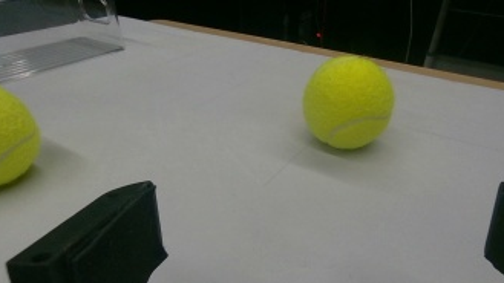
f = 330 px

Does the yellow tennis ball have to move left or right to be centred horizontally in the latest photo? left
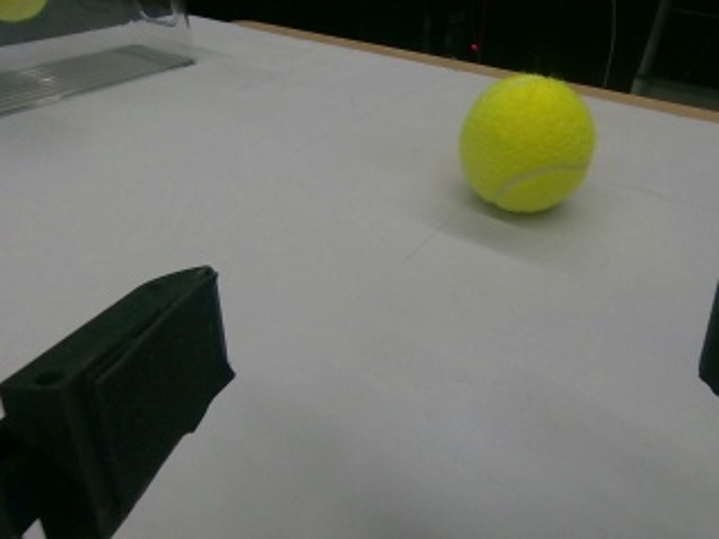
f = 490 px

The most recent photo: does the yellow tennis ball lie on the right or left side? right
